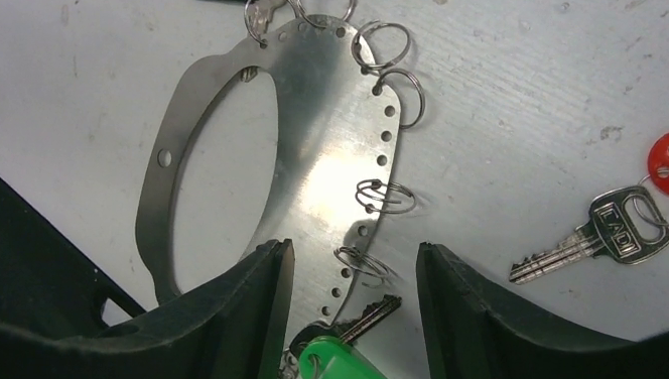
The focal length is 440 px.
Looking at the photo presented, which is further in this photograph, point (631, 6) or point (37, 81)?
point (37, 81)

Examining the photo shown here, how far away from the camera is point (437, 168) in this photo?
0.538 feet

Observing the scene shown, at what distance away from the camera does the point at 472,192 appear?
159 mm

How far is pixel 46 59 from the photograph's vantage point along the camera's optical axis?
0.26m

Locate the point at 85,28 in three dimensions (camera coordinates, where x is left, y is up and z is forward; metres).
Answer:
(0.134, 0.087, 0.245)

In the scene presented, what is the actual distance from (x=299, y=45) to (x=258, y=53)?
21mm

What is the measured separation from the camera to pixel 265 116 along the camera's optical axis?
197 millimetres

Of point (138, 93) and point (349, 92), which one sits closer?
point (349, 92)

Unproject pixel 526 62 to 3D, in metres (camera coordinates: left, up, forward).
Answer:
(-0.068, 0.045, 0.150)

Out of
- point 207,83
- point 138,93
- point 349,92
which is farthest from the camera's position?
point 138,93

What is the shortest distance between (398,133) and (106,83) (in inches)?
6.49

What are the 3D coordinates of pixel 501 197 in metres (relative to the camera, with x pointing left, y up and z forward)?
(-0.060, -0.003, 0.154)

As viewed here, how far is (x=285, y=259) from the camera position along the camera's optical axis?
0.14 meters

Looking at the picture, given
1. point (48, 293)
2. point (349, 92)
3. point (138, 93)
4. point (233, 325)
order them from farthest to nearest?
point (48, 293)
point (138, 93)
point (349, 92)
point (233, 325)

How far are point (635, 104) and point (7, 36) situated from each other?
0.33 metres

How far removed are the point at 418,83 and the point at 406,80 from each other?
1.2 centimetres

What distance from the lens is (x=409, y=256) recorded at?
16.9 cm

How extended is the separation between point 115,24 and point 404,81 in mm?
162

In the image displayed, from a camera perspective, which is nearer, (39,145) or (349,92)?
(349,92)

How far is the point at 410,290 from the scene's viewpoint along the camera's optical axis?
169 mm

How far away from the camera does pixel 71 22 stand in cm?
25.0

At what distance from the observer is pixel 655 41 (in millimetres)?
134

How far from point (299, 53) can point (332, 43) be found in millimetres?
15
